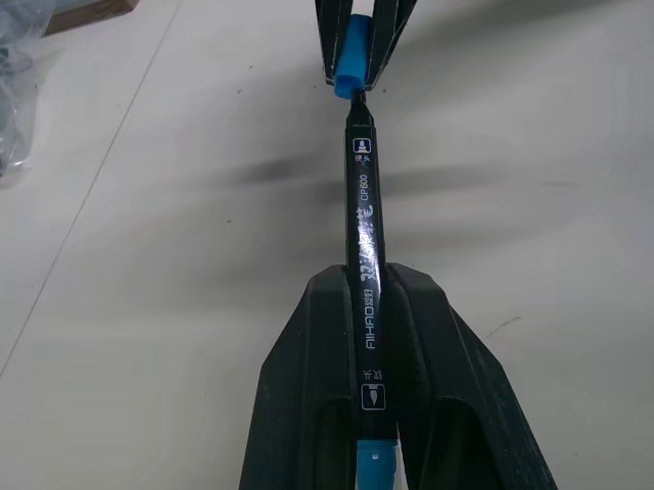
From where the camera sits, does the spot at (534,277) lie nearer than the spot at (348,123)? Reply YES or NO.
NO
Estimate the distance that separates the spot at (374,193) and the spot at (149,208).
18.8cm
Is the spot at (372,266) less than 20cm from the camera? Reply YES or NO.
YES
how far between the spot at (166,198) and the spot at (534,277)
20.4cm
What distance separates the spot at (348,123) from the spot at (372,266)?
4.4cm
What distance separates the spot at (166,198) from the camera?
24.6cm
